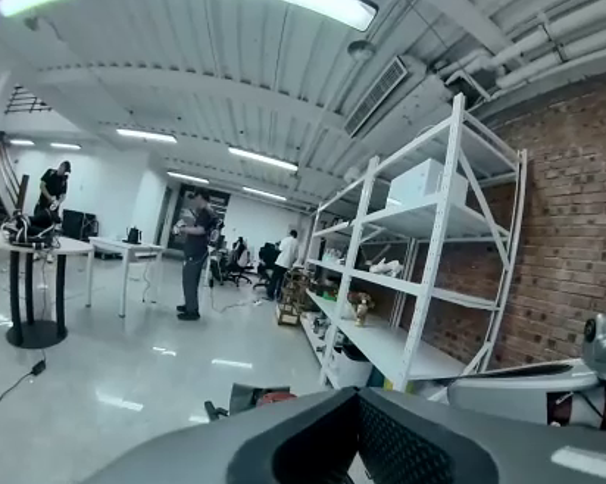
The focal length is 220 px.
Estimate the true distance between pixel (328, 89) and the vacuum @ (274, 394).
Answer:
112.5 in.
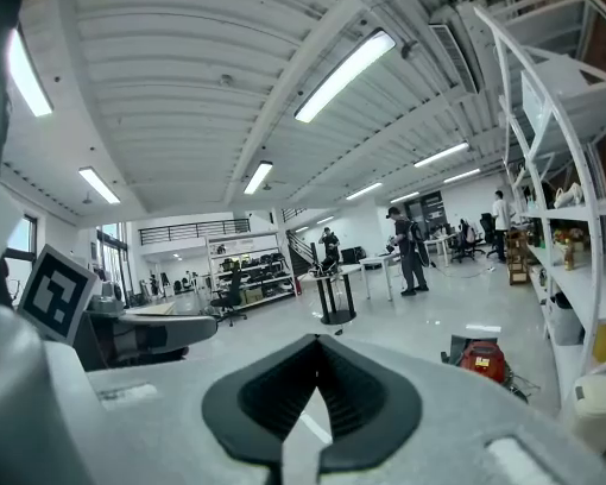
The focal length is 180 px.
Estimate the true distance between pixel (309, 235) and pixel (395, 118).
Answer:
145.7 in.
